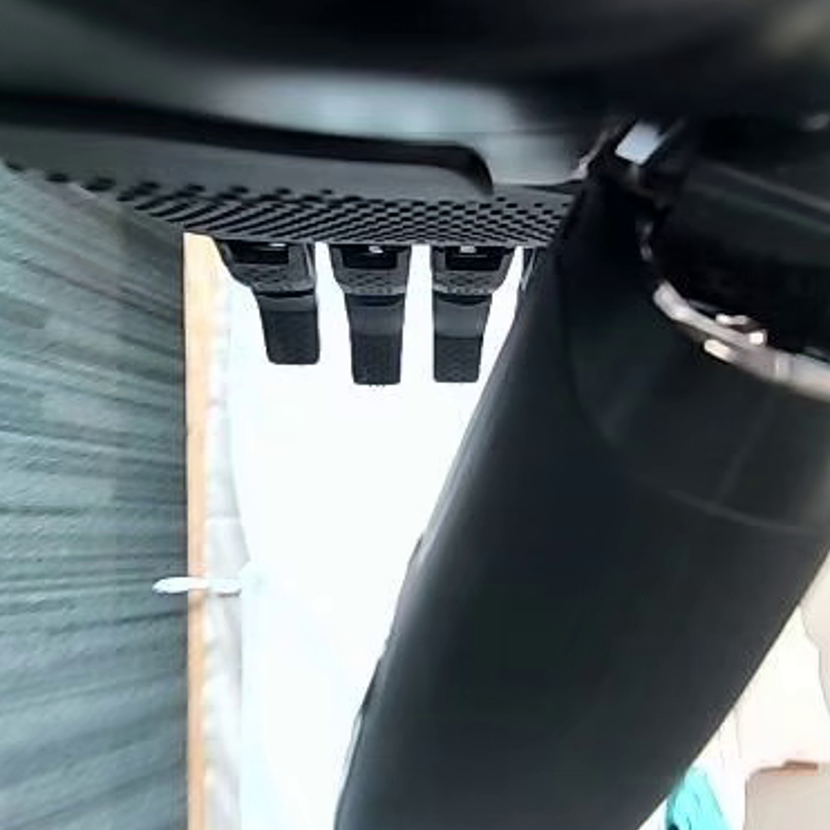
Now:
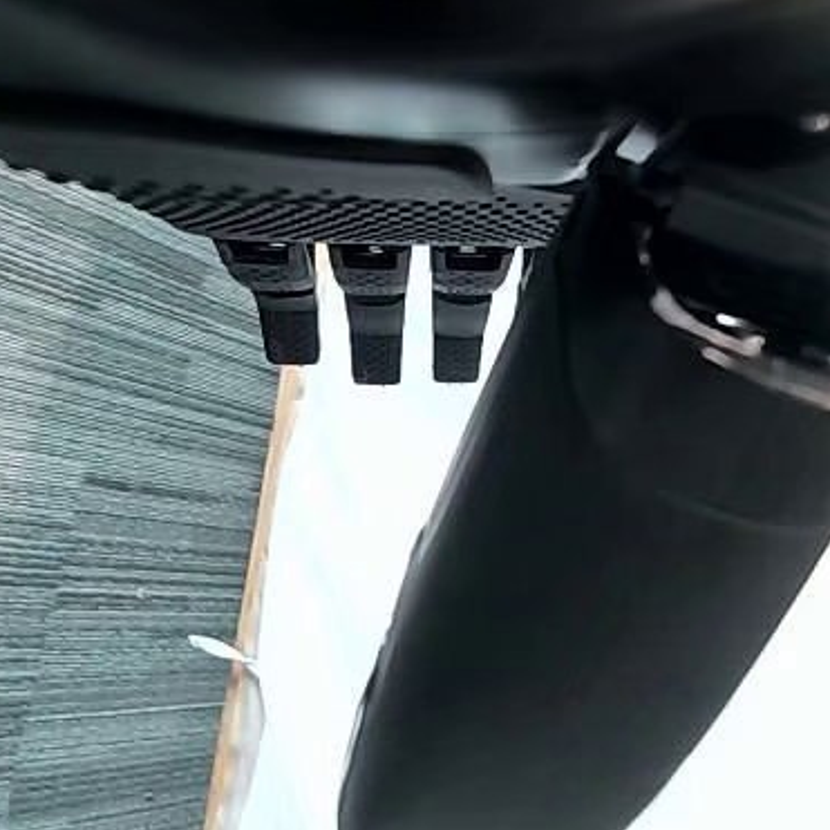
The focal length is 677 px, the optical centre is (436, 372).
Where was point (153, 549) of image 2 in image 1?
[38, 560]
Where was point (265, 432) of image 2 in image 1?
[118, 449]
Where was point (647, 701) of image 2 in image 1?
on the gripper
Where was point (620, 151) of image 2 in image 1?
on the gripper
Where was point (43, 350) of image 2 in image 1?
out of view
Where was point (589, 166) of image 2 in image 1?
on the gripper
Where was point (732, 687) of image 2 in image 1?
on the gripper
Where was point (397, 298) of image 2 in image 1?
on the gripper
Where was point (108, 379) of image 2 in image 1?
out of view
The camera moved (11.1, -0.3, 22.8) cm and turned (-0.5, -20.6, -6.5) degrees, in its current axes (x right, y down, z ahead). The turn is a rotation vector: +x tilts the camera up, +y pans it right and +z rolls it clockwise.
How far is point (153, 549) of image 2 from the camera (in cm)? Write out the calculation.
Match in image 1: (38, 560)
Lens distortion: small
With the camera's turn undone = (38, 560) rotated by (0.5, 20.6, 6.5) degrees = (303, 502)
Disparity in x = 303 - 153 = 150 px
Pixels from centre = 303 - 436 = -133 px
Depth = (focal length × move right - pixels from centre × move ahead) / disparity = (677 × 11.1 - (-133) × 22.8) / 150 = (7514.7 - (-3032.4)) / 150 = 10547.1 / 150 = 70.3 cm
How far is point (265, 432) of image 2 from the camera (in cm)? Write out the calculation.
Match in image 1: (118, 449)
Lens distortion: small
With the camera's turn undone = (118, 449) rotated by (0.5, 20.6, 6.5) degrees = (376, 416)
Disparity in x = 376 - 265 = 111 px
Pixels from centre = 376 - 436 = -60 px
Depth = (focal length × move right - pixels from centre × move ahead) / disparity = (677 × 11.1 - (-60) × 22.8) / 111 = (7514.7 - (-1368)) / 111 = 8882.7 / 111 = 80.0 cm
